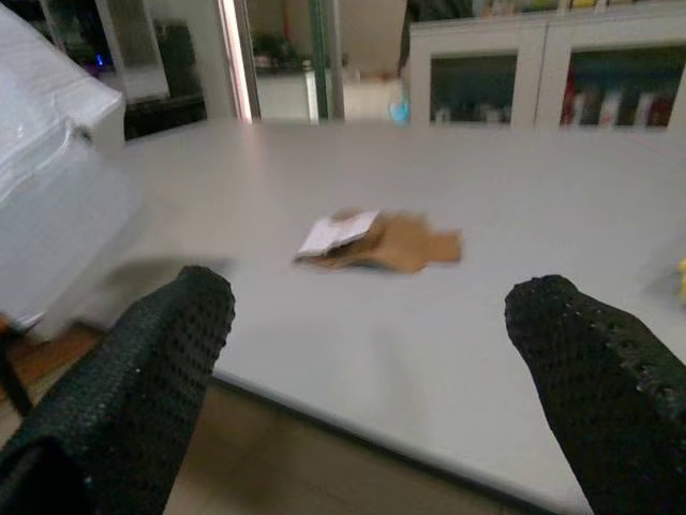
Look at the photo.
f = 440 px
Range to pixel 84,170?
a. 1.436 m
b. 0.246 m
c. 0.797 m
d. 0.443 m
b
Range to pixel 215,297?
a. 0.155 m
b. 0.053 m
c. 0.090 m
c
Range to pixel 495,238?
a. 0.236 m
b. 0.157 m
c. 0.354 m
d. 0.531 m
c
